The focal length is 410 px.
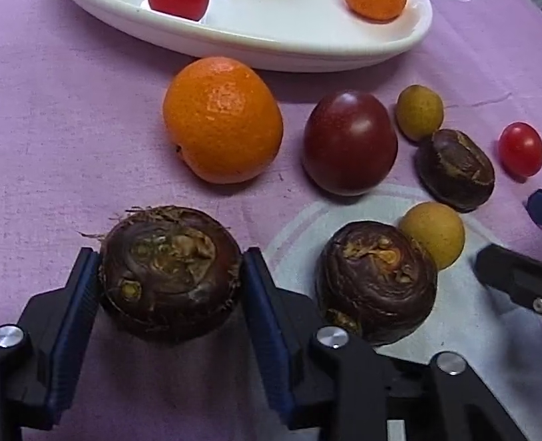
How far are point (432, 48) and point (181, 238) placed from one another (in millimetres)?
242

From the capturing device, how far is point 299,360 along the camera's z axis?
82 mm

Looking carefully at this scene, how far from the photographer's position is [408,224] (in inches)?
6.04

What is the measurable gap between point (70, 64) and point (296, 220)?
0.125m

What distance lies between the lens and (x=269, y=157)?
13.9 cm

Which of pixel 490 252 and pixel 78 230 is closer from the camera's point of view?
pixel 78 230

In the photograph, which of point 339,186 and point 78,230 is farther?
point 339,186

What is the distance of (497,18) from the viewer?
331mm

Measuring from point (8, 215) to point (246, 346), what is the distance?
92 mm

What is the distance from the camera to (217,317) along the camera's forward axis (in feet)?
0.356

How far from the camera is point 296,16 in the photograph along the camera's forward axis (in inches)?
8.82

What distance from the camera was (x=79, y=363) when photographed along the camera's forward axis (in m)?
0.084

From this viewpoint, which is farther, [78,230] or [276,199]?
[276,199]

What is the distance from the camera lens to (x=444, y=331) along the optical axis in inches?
5.81

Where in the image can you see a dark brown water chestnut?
(170,272)

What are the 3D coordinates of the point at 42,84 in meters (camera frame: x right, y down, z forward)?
(-0.100, -0.060, 0.154)

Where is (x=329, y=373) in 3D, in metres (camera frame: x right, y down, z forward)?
(0.013, 0.031, 0.080)

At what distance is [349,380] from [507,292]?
11.5 cm
